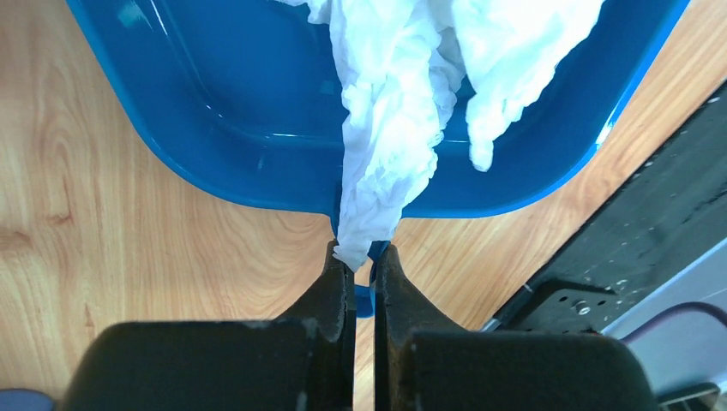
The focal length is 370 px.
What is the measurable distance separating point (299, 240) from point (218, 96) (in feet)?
0.29

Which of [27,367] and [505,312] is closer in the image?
[27,367]

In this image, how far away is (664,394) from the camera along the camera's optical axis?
501 mm

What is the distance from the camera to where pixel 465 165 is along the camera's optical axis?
10.5 centimetres

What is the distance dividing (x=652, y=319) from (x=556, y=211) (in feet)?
0.60

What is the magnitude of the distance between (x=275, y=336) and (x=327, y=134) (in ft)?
0.30

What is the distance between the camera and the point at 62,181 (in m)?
0.14

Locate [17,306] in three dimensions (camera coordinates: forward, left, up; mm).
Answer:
(175, 168, -46)

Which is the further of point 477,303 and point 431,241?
point 477,303

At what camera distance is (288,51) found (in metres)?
0.10

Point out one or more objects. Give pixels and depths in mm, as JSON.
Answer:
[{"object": "dustpan", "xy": [214, 103], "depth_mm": 110}]

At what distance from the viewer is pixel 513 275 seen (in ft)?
0.79

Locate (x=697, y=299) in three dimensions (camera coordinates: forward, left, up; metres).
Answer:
(0.310, -0.277, -0.076)

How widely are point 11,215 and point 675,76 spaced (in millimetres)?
282

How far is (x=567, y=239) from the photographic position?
0.23 meters

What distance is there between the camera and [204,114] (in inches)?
4.23

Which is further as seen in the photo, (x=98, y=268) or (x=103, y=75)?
(x=98, y=268)

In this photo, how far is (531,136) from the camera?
3.91 inches
